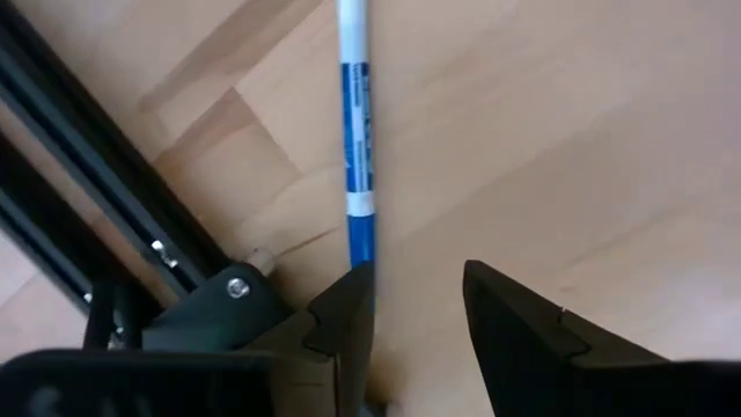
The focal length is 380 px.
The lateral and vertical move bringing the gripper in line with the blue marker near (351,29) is 2cm left and 7cm up.
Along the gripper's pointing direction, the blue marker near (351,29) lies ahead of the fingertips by 6cm.
